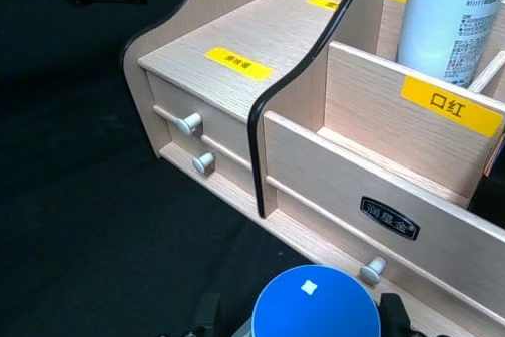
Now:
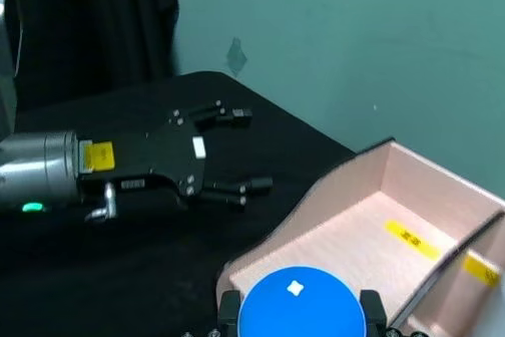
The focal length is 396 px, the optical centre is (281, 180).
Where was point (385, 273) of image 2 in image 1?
[309, 33]
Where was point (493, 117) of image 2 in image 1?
out of view
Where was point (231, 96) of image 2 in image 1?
out of view
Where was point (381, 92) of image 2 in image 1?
out of view
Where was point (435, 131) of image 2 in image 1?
out of view
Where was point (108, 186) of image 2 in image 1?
out of view
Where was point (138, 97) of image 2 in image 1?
out of view
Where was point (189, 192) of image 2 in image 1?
out of view
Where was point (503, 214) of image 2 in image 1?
out of view
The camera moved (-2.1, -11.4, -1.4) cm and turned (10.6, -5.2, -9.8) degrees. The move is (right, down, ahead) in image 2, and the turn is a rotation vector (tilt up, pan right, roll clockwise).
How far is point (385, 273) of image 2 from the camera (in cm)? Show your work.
Match in image 1: (309, 33)
Lens distortion: small
Without the rotation = (309, 33) rotated by (-10.6, 5.2, 9.8) degrees = (361, 120)
Shift in y = 120 − 273 = -153 px
Pixels from centre = 120 − 180 = -60 px
Depth = (focal length × move down − pixels from centre × move ahead) / shift = (396 × (-11.4) − (-60) × (-1.4)) / (-153) = (-4514.4 − 84) / (-153) = -4598.4 / (-153) = 30.1 cm
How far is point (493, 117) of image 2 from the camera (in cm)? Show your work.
Match in image 1: out of view, so can't triangulate
Depth ≈ 41.2 cm
